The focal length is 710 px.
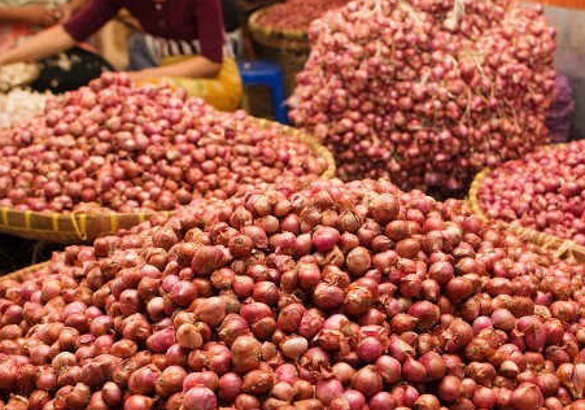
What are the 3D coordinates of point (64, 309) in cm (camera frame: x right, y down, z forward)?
(-47, 21, 148)

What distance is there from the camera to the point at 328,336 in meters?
1.17

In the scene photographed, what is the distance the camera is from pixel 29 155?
2.35 meters

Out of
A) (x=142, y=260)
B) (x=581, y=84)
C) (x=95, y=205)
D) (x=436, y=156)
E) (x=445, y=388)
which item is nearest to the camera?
(x=445, y=388)

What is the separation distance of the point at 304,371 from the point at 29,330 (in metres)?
0.69

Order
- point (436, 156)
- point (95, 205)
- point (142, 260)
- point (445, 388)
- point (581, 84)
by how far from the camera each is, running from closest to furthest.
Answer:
point (445, 388), point (142, 260), point (95, 205), point (436, 156), point (581, 84)

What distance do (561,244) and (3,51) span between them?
3602 millimetres

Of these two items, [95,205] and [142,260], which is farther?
[95,205]

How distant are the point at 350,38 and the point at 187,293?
166cm

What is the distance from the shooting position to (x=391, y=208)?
138cm

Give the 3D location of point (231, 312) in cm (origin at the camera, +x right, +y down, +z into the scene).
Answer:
(-11, 19, 124)

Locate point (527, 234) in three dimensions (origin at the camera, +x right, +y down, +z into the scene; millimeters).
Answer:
(687, 85, 2056)

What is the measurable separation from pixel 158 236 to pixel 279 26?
3.47 meters

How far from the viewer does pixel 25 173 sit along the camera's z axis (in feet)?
7.45

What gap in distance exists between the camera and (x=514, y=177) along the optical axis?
2517 millimetres

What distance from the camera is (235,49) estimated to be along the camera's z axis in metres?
4.89

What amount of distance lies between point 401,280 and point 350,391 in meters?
0.25

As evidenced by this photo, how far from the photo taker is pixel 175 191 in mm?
2235

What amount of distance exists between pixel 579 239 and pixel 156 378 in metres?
1.46

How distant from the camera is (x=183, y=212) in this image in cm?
155

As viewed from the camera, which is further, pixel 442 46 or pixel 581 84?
pixel 581 84

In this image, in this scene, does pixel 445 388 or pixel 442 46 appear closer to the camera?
pixel 445 388

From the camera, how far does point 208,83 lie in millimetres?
3665
